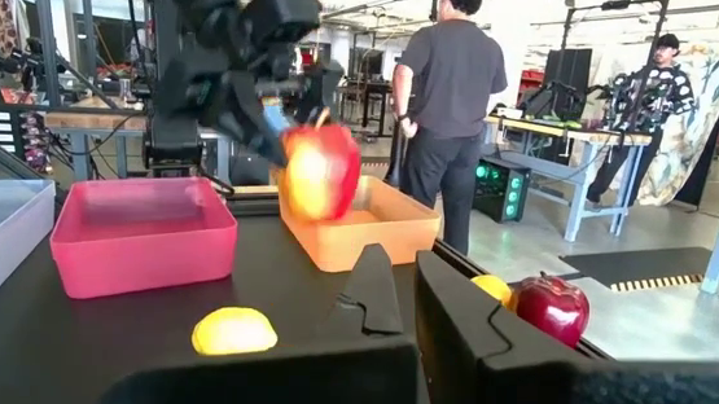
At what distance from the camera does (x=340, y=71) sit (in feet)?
1.38

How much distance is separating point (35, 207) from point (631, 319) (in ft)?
8.43

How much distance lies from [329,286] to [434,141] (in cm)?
150.2

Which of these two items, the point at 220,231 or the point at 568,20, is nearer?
the point at 220,231

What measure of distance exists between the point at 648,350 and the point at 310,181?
2.22m

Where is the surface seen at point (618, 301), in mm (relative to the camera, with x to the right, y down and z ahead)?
(1510, 577, 2398)

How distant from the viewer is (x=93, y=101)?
7.198 feet

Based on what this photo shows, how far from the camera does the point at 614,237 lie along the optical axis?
11.199 ft

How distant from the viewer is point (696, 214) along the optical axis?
14.019 feet

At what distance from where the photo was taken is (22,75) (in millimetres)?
2361

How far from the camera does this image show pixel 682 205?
4.53m

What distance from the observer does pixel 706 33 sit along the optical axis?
3.99m

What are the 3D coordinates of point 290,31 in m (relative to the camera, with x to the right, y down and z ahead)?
(-0.059, -0.148, 0.366)

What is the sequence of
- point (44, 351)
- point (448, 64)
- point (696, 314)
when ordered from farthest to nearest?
1. point (696, 314)
2. point (448, 64)
3. point (44, 351)

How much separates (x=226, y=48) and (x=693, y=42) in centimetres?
493.6

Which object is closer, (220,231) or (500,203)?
(220,231)

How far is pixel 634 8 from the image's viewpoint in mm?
3873
